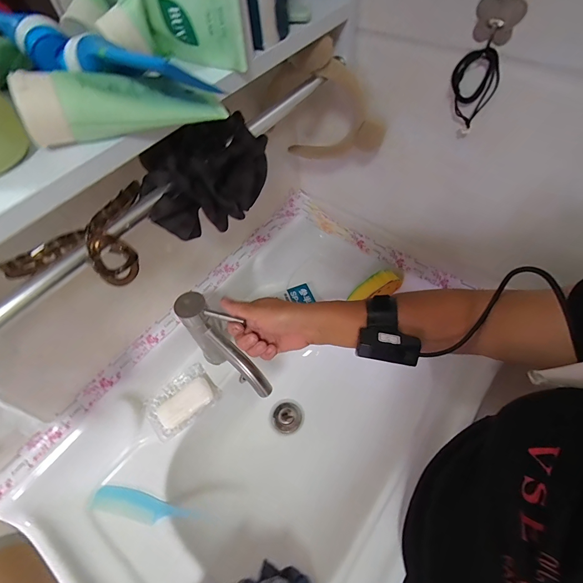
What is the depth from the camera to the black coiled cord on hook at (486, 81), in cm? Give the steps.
Edges: (496, 30), (464, 132)
Actual size across the view ~ 12.0 cm
Size in pixels = sqrt((496 - 464)**2 + (132 - 30)**2) = 107 px
Focal length ~ 320 px
Distance from the camera = focal length * actual size / size in pixels = 320 * 12.0 / 107 = 35.9 cm
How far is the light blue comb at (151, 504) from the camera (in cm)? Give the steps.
Edges: (99, 488), (210, 518)
Actual size across the view ~ 16.9 cm
Size in pixels = sqrt((210 - 99)**2 + (518 - 488)**2) = 115 px
Distance from the camera = focal length * actual size / size in pixels = 320 * 16.9 / 115 = 47.0 cm
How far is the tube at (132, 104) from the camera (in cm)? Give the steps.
Edges: (15, 107), (228, 113)
Actual size across the view ~ 15.8 cm
Size in pixels = sqrt((228 - 15)**2 + (113 - 107)**2) = 213 px
Distance from the camera = focal length * actual size / size in pixels = 320 * 15.8 / 213 = 23.7 cm
